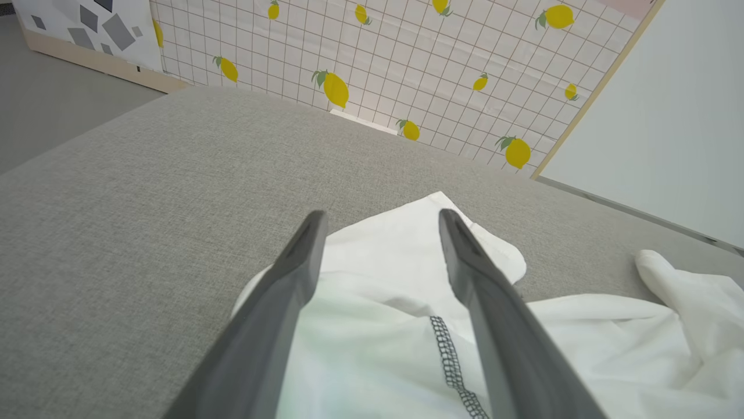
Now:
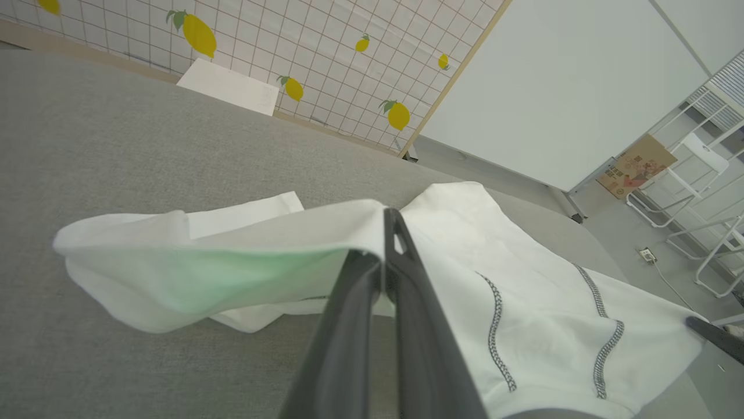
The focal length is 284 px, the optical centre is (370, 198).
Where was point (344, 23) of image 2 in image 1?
[463, 65]
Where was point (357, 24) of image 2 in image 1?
[475, 64]
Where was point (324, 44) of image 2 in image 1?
[442, 87]
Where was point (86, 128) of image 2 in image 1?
[268, 133]
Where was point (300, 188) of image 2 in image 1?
[445, 193]
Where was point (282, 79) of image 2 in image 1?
[401, 122]
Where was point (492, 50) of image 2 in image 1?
[628, 79]
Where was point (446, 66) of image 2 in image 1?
[574, 96]
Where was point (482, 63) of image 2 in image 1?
[616, 94]
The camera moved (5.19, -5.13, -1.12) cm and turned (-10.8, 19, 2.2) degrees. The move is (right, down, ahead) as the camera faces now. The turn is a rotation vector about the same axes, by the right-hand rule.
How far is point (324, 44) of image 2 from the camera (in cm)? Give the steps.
Match in image 1: (442, 87)
Lens distortion: small
Corrected for the turn = (442, 87) rotated by (10.8, -19, -2.2) degrees = (343, 22)
Shift in y = 22 - 44 = -22 px
Pixels from centre = 22 - 198 = -176 px
Depth = (focal length * move down - pixels from centre * move ahead) / shift = (284 * (-5.13) - (-176) * (-1.12)) / (-22) = (-1456.92 - 197.12) / (-22) = -1654.04 / (-22) = 75.2 cm
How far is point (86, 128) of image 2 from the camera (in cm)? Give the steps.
Match in image 1: (268, 133)
Lens distortion: too large to triangulate
Depth: about 24.2 cm
